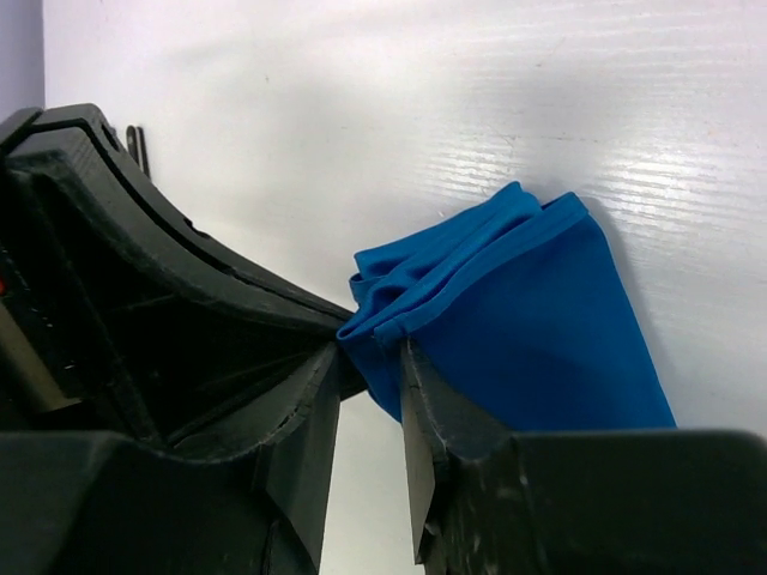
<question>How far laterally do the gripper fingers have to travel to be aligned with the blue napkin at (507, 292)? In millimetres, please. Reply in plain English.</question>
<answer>In the left-right direction, the blue napkin at (507, 292) is displaced from the claw by 44 mm right.</answer>
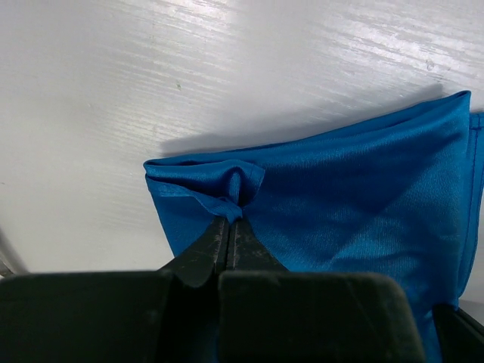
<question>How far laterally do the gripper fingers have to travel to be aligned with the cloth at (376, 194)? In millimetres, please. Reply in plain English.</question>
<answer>In the left-right direction, the cloth at (376, 194) is displaced from the claw by 82 mm right.</answer>
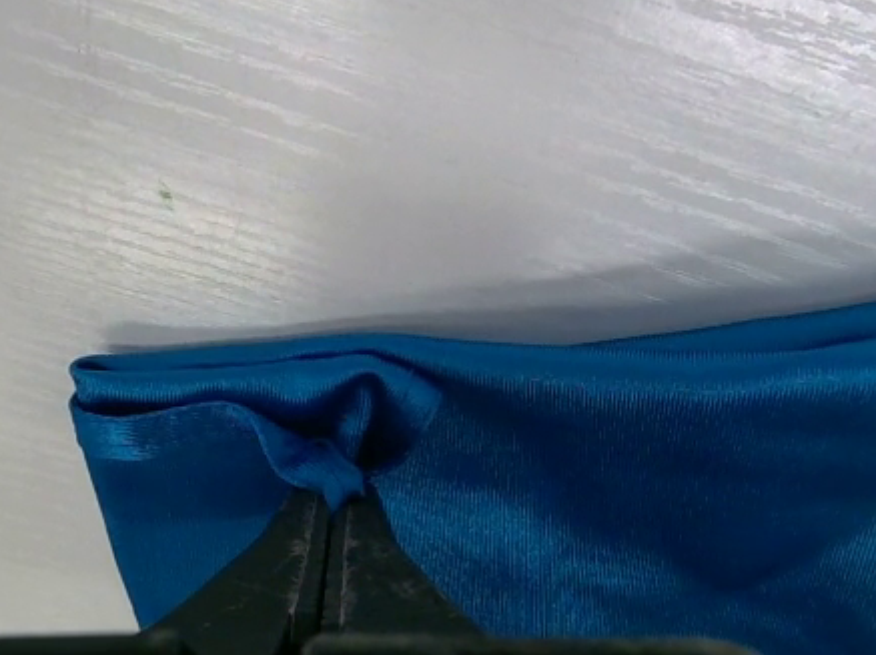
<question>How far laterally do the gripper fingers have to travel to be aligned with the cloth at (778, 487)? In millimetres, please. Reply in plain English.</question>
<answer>In the left-right direction, the cloth at (778, 487) is displaced from the claw by 81 mm right.</answer>
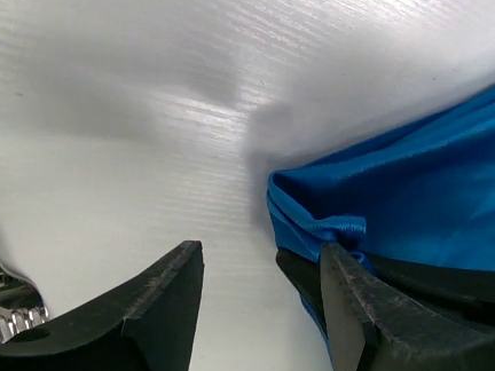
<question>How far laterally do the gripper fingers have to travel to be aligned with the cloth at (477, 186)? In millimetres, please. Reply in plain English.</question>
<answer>In the left-right direction, the cloth at (477, 186) is displaced from the claw by 116 mm right.</answer>
